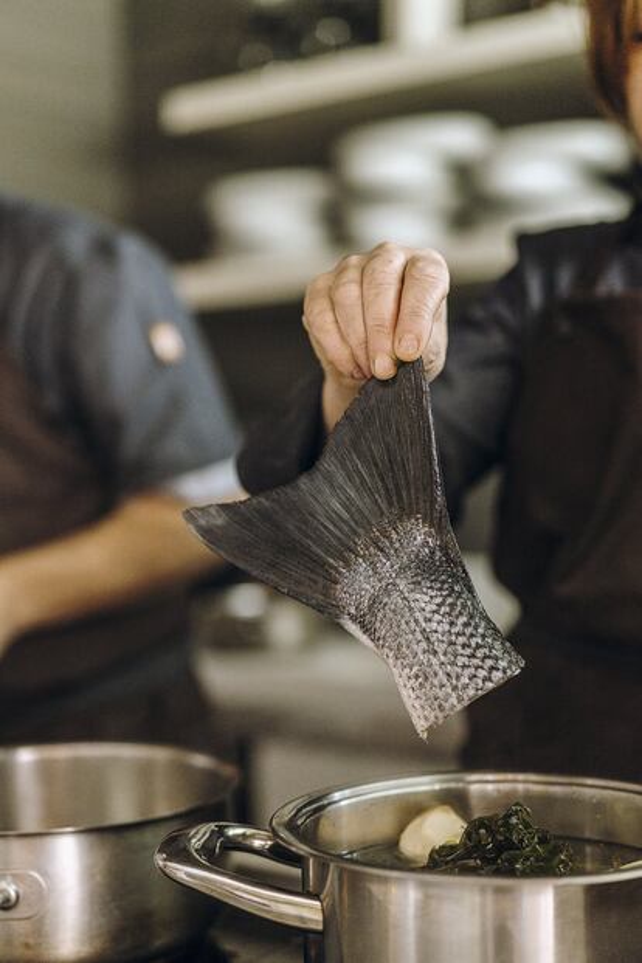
Relative to the camera, the white vegetable piece at (430, 833) sits at a depth of 1.4 meters.
